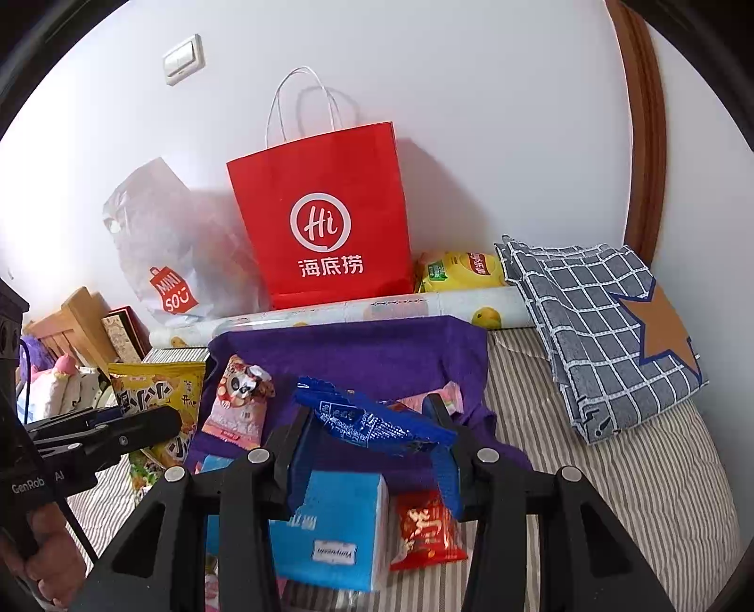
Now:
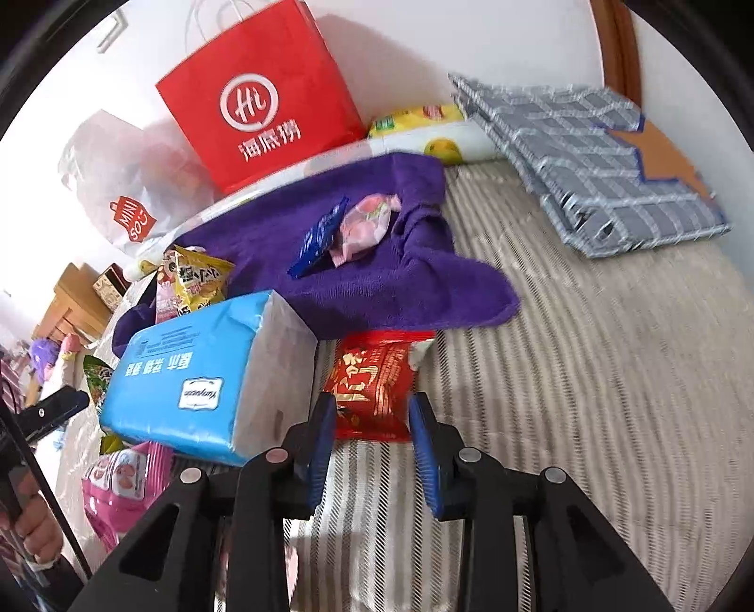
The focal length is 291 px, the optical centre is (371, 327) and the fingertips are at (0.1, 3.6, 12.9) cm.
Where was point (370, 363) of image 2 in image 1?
[434, 518]
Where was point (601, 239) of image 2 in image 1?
[598, 434]
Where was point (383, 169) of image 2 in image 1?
[436, 330]
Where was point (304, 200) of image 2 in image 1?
[360, 341]
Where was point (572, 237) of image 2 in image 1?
[578, 423]
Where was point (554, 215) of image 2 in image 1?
[568, 404]
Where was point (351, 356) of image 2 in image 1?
[418, 512]
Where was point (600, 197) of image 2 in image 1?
[605, 394]
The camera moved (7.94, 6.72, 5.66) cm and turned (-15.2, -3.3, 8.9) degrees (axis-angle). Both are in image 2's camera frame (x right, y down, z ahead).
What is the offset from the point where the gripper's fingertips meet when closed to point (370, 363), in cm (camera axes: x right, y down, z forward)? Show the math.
Same point in image 1: (434, 518)
Lens distortion: too large to triangulate
Estimated depth ≈ 14.3 cm
Right of the camera = (x - centre x) * depth / focal length = (370 - 371) * 14.3 / 291 = 0.0 cm
Down from the camera = (y - centre y) * depth / focal length = (363 - 327) * 14.3 / 291 = 1.8 cm
From the fingertips = (right, down, depth) - fingertips = (0.0, 1.8, 14.3) - (0.1, 3.6, 12.9) = (-0.1, -1.8, 1.4) cm
Would closing now pinch that exact spot? no
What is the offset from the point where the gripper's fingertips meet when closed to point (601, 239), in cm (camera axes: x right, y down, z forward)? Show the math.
Same point in image 1: (598, 434)
Lens distortion: too large to triangulate
Estimated depth ≈ 13.7 cm
Right of the camera ≈ 14.7 cm
Down from the camera ≈ -5.6 cm
From the fingertips = (right, down, depth) - fingertips = (14.7, -5.6, 13.7) - (0.1, 3.6, 12.9) = (14.6, -9.2, 0.8) cm
Would closing now pinch that exact spot? no
